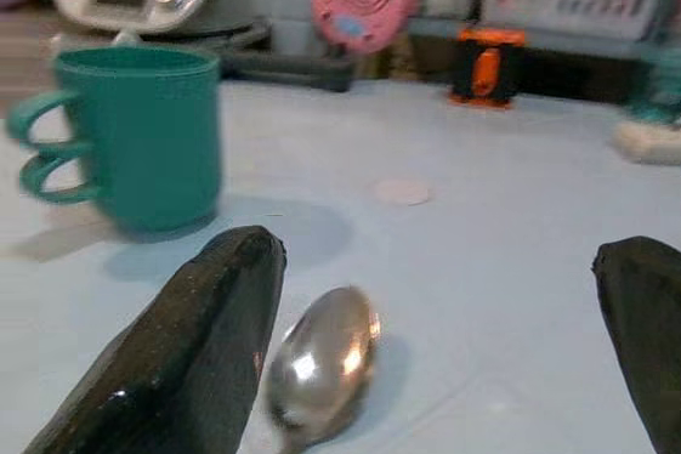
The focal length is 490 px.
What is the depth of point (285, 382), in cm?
17.5
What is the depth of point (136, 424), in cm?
5.6
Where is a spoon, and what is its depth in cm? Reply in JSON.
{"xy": [319, 378], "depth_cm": 17.5}
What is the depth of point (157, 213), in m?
0.265
